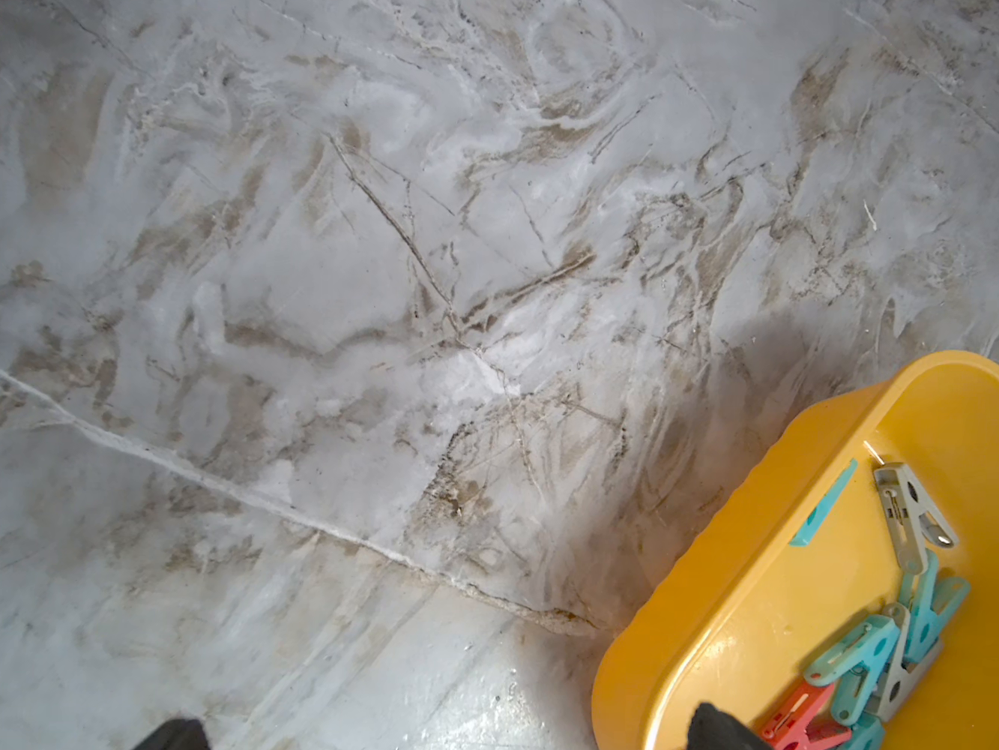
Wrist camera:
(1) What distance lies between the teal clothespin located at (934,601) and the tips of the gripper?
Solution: 0.324 meters
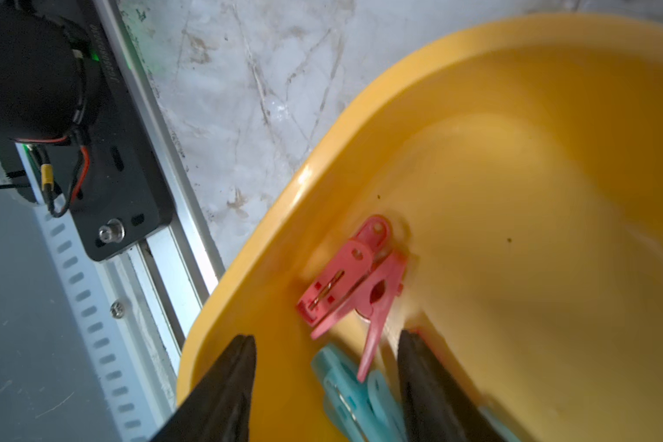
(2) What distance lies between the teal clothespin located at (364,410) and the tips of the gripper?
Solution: 0.051 meters
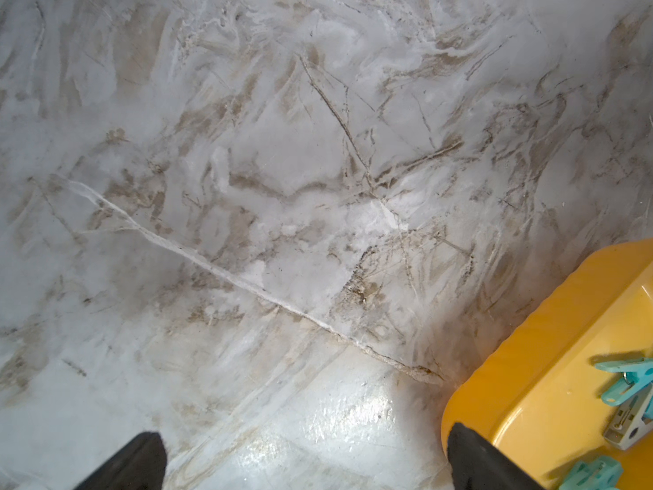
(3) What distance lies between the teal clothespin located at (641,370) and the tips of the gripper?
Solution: 0.306 meters
